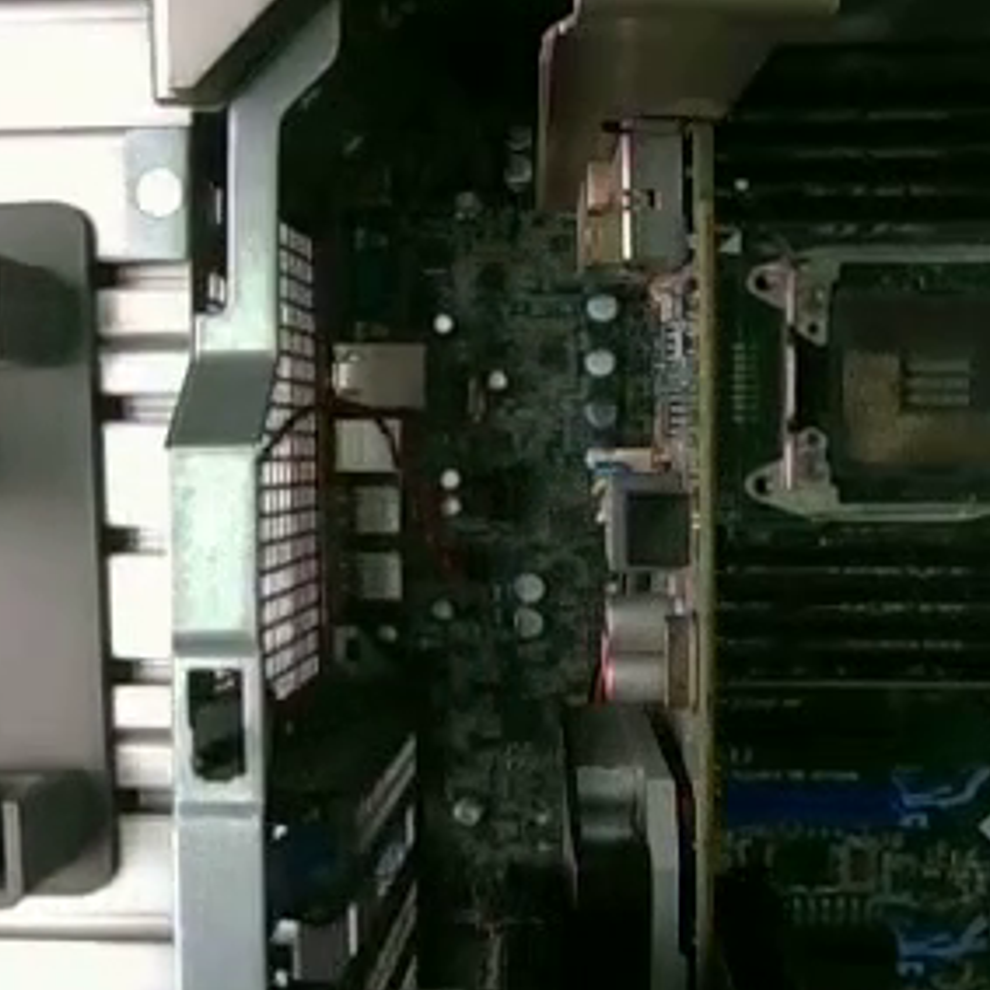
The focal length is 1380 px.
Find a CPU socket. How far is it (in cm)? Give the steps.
Location: (935, 365)
Edge pixels: (920, 246), (920, 519)
Size in pixels = 519 - 246 = 273 px
Actual size ≈ 7.6 cm
Distance from the camera = focal length * actual size / size in pixels = 1380 * 7.6 / 273 = 38.4 cm
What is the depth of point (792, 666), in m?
0.39
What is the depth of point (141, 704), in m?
0.42
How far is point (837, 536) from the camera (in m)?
0.38
